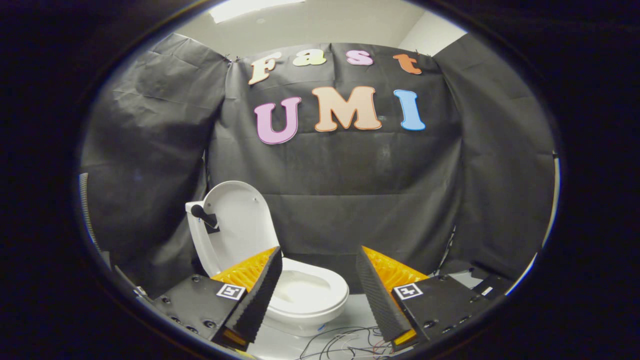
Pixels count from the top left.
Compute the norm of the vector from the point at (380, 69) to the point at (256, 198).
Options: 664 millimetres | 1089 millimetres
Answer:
1089 millimetres
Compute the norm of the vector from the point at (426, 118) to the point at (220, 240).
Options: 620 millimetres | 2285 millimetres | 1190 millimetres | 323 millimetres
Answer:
1190 millimetres
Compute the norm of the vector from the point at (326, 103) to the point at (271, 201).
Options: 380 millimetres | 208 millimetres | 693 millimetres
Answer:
693 millimetres
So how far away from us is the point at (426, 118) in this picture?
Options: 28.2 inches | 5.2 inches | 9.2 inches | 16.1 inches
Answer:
28.2 inches
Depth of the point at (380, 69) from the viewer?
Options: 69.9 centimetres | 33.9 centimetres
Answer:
69.9 centimetres
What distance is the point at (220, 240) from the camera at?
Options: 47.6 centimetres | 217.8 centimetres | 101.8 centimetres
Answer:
47.6 centimetres
